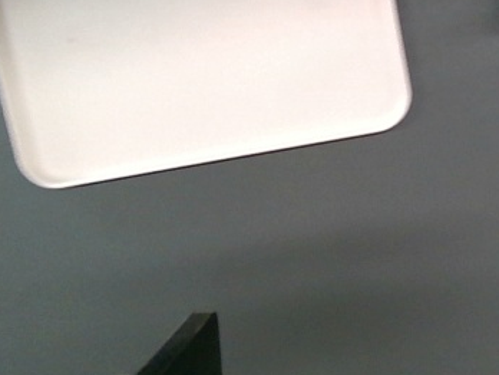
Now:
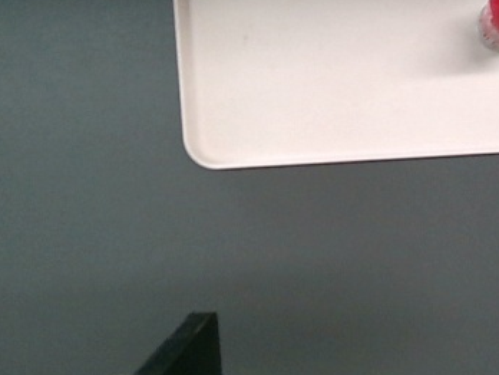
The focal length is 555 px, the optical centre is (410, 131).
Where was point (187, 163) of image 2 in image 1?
[26, 185]
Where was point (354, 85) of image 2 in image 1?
[199, 78]
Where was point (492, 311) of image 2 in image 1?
[381, 304]
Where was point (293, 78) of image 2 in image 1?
[130, 78]
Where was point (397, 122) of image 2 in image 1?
[252, 114]
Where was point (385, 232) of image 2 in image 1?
[254, 233]
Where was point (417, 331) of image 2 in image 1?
[304, 334]
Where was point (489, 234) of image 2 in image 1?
[368, 223]
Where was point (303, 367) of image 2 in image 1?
out of view
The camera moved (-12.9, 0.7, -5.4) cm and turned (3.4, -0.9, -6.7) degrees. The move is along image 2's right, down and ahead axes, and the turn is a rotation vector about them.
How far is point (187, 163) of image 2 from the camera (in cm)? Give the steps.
Match in image 1: (26, 185)
Lens distortion: too large to triangulate
Depth by eye ≈ 58.5 cm
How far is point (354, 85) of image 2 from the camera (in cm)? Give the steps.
Match in image 1: (199, 78)
Lens distortion: small
Without the rotation = (199, 78) rotated by (-3.4, 0.9, 6.7) degrees = (216, 88)
Disparity in x = 216 - 354 = -138 px
Pixels from centre = 216 - 410 = -194 px
Depth = (focal length * move right - pixels from centre * move ahead) / disparity = (555 * (-12.9) - (-194) * (-5.4)) / (-138) = (-7159.5 - 1047.6) / (-138) = -8207.1 / (-138) = 59.5 cm
